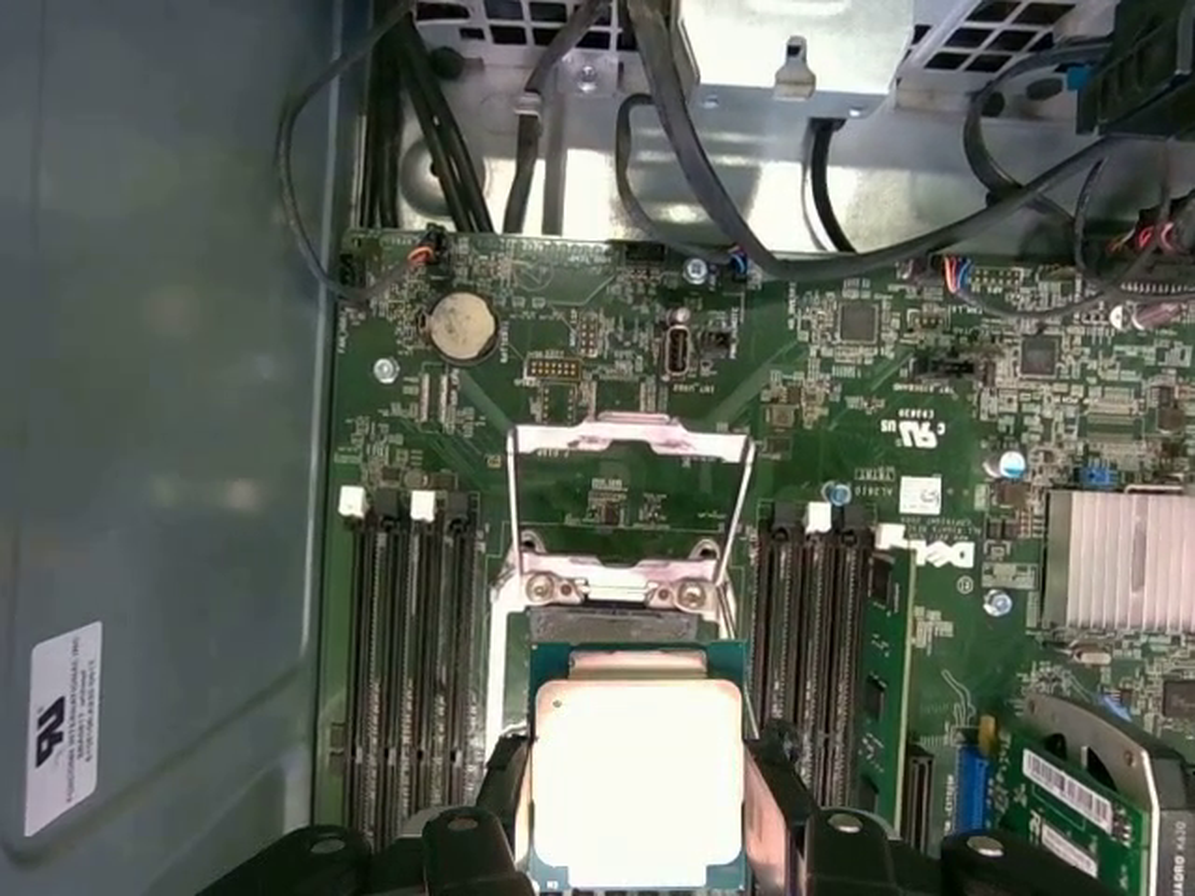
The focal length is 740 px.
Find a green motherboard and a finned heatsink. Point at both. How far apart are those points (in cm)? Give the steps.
Green motherboard: at (882, 400), depth ≈ 23.2 cm
Finned heatsink: at (1117, 549), depth ≈ 22.2 cm
Offset across the image ≈ 8.3 cm
Depth offset = 23.2 − 22.2 = 1.0 cm
Straight-line distance = √(offset across the image² + depth offset²) = √(8.3² + 1.0²) = 8.4 cm
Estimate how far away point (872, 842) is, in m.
0.10
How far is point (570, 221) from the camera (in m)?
0.24
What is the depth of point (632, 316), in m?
0.23
